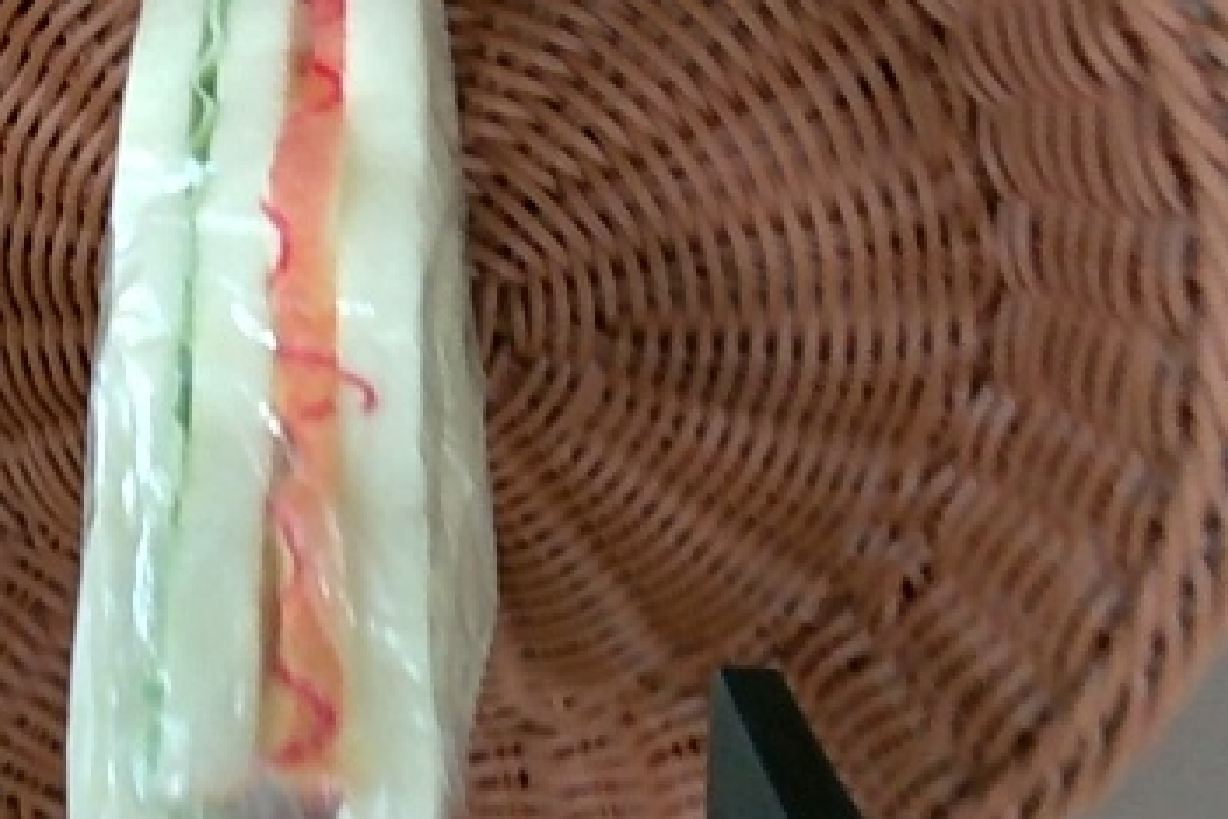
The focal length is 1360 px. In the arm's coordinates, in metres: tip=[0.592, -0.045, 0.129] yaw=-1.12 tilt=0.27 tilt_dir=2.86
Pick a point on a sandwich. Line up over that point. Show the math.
Sandwich: at (281, 446)
Going straight down, the gripper lands at: (353, 603)
Error right in the image ≈ -0.011 m
Error up in the image ≈ 0.019 m
Image right, in the arm's axes = (cos(yaw), sin(yaw)) = (cos(-1.12), sin(-1.12)) = (0.436, -0.900)
Image up, in the arm's axes = (-sin(yaw), cos(yaw)) = (0.900, 0.436)
Move = error right × image right + error up × image up = -0.011 × (0.436, -0.900) + 0.019 × (0.900, 0.436) = (0.012, 0.018) m
New position = tip + move = (0.592, -0.045) + (0.012, 0.018) = (0.604, -0.027) m
Length of the move = √(0.012² + 0.018²) = 0.022 m
Lined up already (within 0.02 m)? 0.022 ≥ 0.02, so no
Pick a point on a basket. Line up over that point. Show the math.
Basket: at (900, 96)
Going straight down, the gripper lands at: (353, 603)
Error right in the image ≈ 0.077 m
Error up in the image ≈ 0.047 m
Image right, in the arm's axes = (cos(yaw), sin(yaw)) = (cos(-1.12), sin(-1.12)) = (0.436, -0.900)
Image up, in the arm's axes = (-sin(yaw), cos(yaw)) = (0.900, 0.436)
Move = error right × image right + error up × image up = 0.077 × (0.436, -0.900) + 0.047 × (0.900, 0.436) = (0.076, -0.049) m
New position = tip + move = (0.592, -0.045) + (0.076, -0.049) = (0.668, -0.094) m
Length of the move = √(0.076² + (-0.049)²) = 0.090 m
Lined up already (within 0.02 m)? 0.090 ≥ 0.02, so no
